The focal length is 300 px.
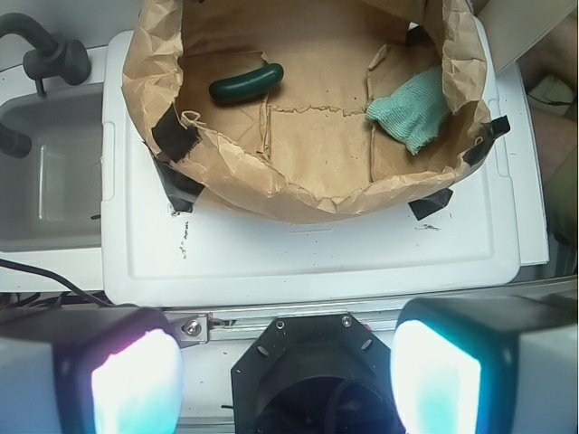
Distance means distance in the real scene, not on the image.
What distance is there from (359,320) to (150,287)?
202mm

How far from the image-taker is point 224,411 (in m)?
0.28

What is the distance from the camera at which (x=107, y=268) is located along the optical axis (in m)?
0.29

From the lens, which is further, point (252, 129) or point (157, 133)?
point (252, 129)

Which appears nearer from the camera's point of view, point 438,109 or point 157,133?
point 157,133

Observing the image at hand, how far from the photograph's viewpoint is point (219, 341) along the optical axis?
0.28 metres

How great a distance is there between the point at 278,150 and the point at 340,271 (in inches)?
5.19

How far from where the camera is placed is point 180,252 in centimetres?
28.9

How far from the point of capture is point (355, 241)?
0.29m

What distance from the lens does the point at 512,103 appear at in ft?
0.97

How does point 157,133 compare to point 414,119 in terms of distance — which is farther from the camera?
point 414,119

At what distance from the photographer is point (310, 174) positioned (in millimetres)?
291

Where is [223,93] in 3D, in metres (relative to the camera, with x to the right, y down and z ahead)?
(-0.050, -0.122, 0.282)

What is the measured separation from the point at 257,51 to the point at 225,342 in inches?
11.44

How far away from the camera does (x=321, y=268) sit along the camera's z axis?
285 millimetres

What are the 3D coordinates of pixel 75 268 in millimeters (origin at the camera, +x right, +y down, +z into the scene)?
(-204, 48, 294)

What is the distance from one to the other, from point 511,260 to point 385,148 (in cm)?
16.9

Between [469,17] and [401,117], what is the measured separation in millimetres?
95

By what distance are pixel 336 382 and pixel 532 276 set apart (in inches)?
9.75

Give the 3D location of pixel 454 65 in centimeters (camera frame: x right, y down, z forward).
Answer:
(12.8, -11.1, 20.2)

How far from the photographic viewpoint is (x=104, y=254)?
0.952 feet
